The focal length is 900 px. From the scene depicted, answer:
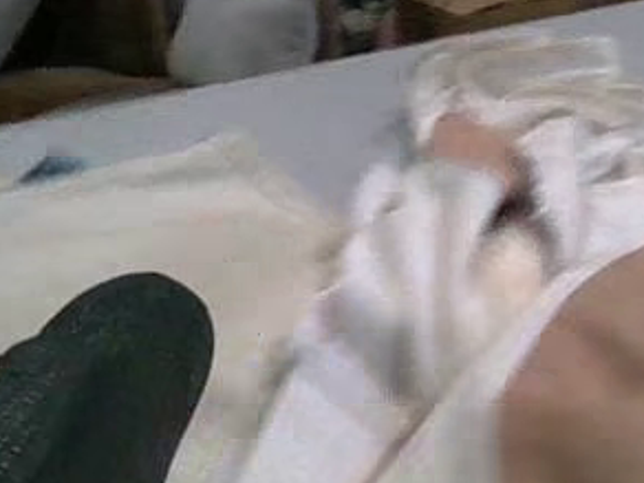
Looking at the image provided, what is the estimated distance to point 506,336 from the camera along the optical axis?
216mm

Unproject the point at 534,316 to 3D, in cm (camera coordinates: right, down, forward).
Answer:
(5.2, 1.9, 21.8)

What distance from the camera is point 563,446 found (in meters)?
0.175

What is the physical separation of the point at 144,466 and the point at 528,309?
0.509ft

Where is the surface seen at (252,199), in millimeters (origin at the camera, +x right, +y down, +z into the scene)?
(-31, -19, 414)

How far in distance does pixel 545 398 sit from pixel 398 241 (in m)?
0.090

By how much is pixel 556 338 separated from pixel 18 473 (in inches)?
6.23

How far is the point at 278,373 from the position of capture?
236 mm

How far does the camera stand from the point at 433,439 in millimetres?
195

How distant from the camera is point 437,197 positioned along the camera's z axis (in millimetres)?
287

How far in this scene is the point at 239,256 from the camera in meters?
0.323

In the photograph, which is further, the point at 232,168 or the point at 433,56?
the point at 433,56

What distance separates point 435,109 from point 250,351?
32.1 centimetres

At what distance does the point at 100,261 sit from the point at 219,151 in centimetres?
13.0

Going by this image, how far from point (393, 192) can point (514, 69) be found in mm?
257

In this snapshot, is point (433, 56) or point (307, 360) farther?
point (433, 56)

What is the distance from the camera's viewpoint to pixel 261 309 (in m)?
0.263

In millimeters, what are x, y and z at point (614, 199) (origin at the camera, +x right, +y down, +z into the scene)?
(140, -20, 423)

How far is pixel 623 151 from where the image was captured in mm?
468

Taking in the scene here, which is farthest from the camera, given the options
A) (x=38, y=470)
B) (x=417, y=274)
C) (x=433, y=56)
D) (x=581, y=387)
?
(x=433, y=56)

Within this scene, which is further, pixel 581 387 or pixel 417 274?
pixel 417 274

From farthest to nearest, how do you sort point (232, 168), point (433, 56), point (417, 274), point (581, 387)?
point (433, 56), point (232, 168), point (417, 274), point (581, 387)

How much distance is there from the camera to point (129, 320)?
3.45 inches
